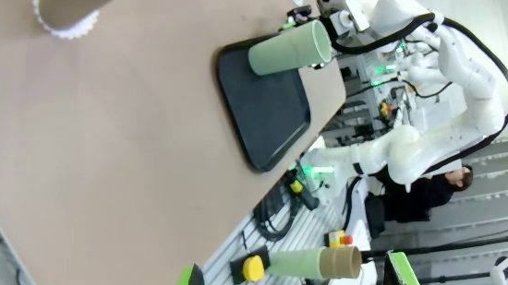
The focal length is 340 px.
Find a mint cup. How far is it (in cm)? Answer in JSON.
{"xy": [300, 47], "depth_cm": 62.8}
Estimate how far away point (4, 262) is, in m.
0.325
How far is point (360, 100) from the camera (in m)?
2.720
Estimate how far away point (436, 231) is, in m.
3.996
